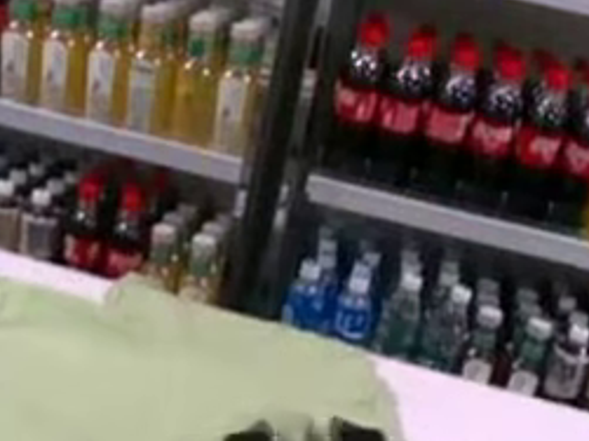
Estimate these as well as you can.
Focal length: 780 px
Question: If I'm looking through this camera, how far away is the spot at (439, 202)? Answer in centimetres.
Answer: approx. 120.5 centimetres

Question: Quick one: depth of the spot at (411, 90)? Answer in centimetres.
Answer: approx. 120.1 centimetres

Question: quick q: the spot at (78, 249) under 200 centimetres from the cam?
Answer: yes

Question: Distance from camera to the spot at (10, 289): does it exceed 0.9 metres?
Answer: no

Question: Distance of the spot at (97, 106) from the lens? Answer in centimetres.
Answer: approx. 126.6 centimetres

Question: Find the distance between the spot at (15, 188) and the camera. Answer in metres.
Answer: approx. 1.333 metres

